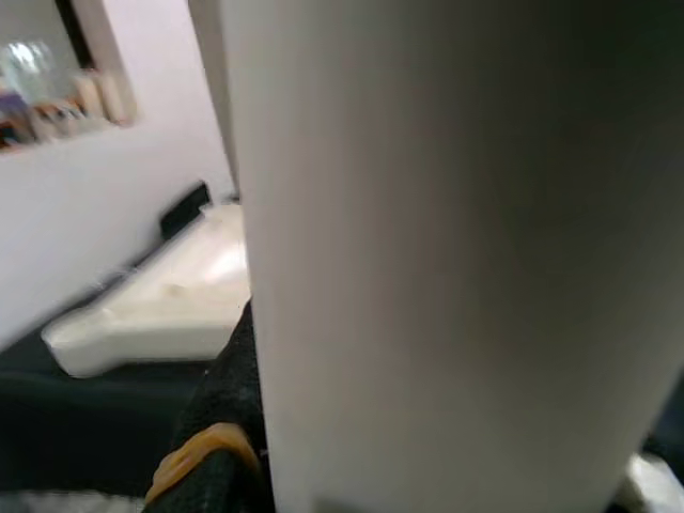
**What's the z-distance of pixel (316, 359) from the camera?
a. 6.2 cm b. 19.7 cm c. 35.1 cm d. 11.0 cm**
a

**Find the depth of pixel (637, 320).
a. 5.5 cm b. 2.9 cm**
a

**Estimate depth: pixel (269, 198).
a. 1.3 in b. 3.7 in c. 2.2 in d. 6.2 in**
c

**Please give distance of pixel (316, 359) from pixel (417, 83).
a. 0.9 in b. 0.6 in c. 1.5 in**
c

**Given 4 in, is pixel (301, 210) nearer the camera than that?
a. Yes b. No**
a

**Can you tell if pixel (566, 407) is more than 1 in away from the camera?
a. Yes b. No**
a

